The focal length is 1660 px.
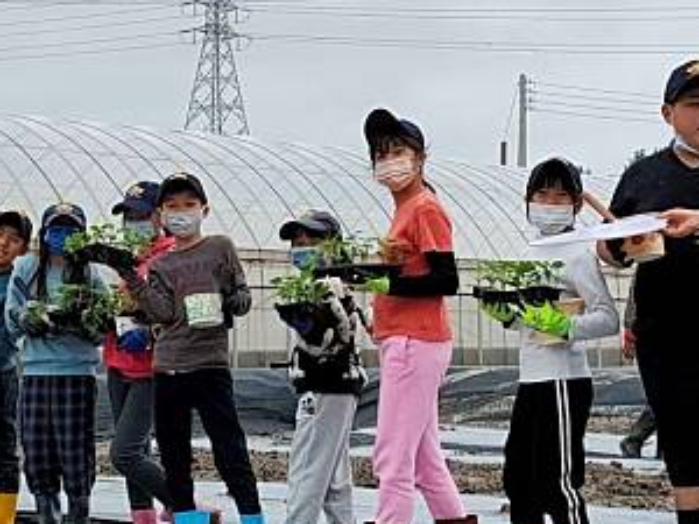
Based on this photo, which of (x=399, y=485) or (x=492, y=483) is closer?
(x=399, y=485)

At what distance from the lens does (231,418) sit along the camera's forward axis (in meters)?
5.49

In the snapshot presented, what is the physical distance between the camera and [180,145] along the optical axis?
23.9 meters

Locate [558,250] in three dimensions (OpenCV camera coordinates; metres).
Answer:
(0.56, -0.03, 4.47)

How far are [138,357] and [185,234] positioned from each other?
0.57 m

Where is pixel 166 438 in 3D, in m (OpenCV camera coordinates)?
(-0.61, 0.59, 5.46)

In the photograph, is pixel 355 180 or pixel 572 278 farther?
pixel 355 180

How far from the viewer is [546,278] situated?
4.79 m

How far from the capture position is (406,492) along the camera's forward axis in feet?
16.0

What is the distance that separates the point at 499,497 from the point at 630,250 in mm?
3224

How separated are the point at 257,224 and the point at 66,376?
16.2 meters

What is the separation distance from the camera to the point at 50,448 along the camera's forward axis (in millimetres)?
5858

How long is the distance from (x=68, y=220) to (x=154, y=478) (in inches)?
38.5

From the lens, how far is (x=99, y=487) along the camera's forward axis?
7.78 m

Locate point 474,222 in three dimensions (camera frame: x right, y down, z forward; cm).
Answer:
(188, -60, 2525)

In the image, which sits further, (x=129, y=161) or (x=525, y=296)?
(x=129, y=161)

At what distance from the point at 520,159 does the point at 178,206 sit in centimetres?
5664

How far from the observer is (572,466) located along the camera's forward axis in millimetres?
4611

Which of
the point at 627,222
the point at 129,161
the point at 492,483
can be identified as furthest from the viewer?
the point at 129,161

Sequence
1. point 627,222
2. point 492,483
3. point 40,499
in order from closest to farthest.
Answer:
point 627,222
point 40,499
point 492,483

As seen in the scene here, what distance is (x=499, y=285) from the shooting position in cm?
482

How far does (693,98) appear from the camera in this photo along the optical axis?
170 inches

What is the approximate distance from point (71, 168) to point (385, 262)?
16.7 m
